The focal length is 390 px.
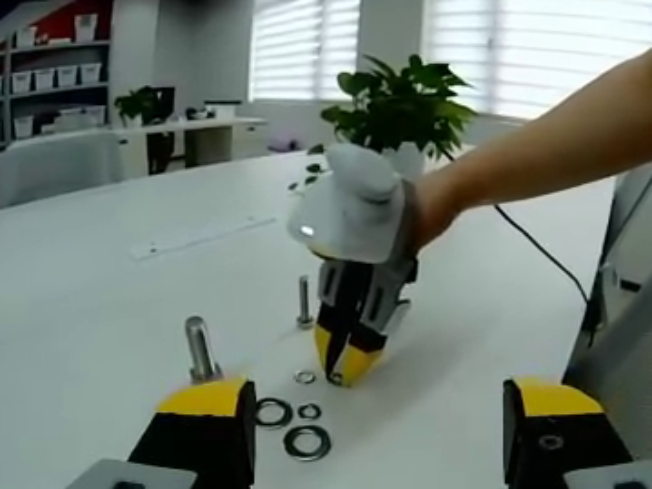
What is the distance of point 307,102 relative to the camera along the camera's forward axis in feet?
11.58

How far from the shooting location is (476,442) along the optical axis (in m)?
0.26

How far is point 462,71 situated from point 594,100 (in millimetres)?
2516

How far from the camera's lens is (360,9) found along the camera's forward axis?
2773 millimetres

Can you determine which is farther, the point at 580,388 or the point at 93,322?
the point at 93,322

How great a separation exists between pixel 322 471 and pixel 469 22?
9.110 ft

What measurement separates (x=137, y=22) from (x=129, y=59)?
522mm

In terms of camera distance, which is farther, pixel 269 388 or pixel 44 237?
pixel 44 237

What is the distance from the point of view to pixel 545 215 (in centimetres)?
83.6

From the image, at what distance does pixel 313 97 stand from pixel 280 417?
3.59 meters

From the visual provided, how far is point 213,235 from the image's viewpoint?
2.213 ft

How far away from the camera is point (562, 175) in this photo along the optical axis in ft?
0.80

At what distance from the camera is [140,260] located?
1.828ft

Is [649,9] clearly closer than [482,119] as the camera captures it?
Yes

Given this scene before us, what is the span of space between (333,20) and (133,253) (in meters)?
3.30

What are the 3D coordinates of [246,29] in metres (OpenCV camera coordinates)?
(-1.020, -2.539, 4.031)

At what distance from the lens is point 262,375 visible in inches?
13.42

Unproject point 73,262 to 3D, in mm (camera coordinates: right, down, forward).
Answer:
(-419, 37, 536)

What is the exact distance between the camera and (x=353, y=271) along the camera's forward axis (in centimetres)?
31.9

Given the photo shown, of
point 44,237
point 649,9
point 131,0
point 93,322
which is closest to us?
point 93,322

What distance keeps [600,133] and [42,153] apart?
1.74m

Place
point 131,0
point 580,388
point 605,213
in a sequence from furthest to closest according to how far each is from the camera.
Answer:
1. point 131,0
2. point 605,213
3. point 580,388

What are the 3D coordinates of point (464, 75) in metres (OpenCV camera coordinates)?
(0.946, -1.174, 2.360)
